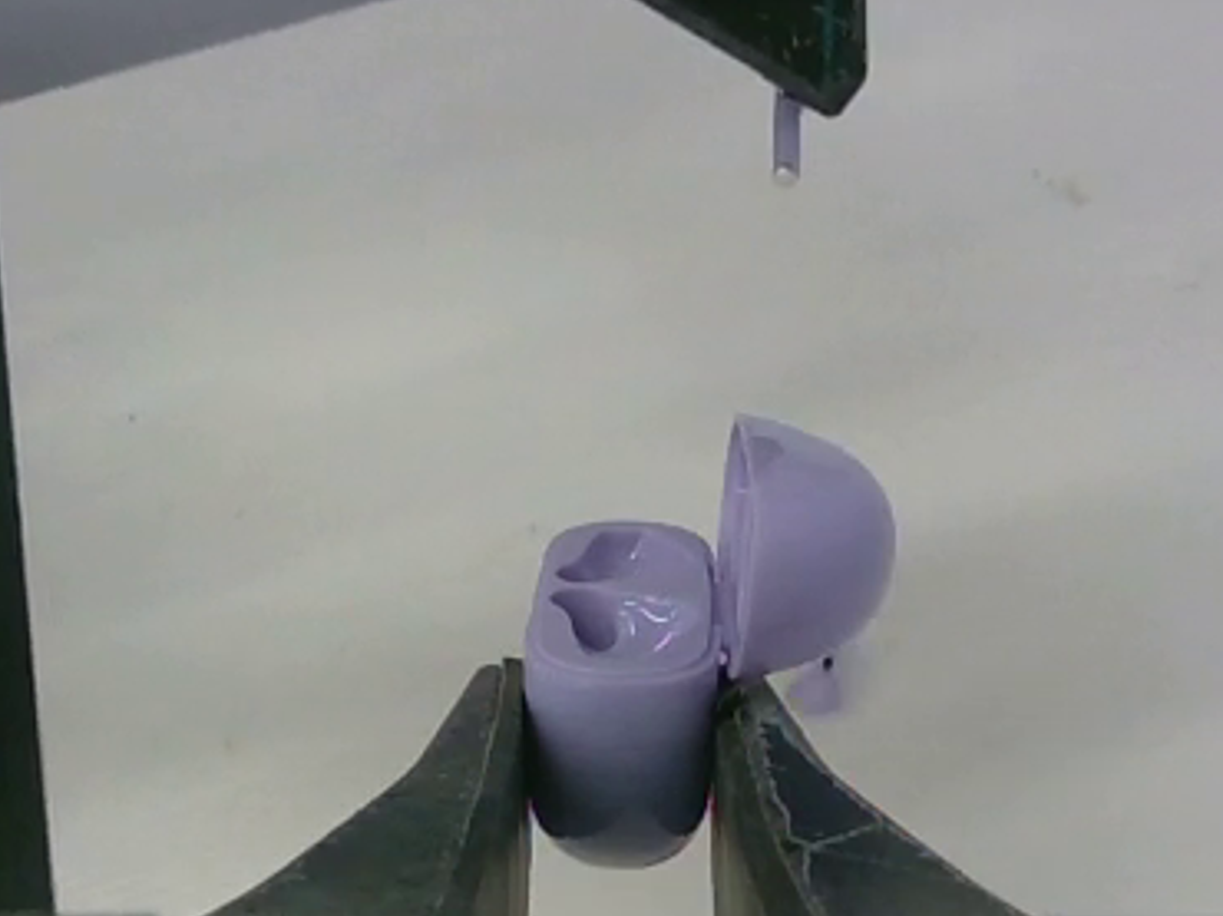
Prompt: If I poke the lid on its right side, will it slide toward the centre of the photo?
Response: yes

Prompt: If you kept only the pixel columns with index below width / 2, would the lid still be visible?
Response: no

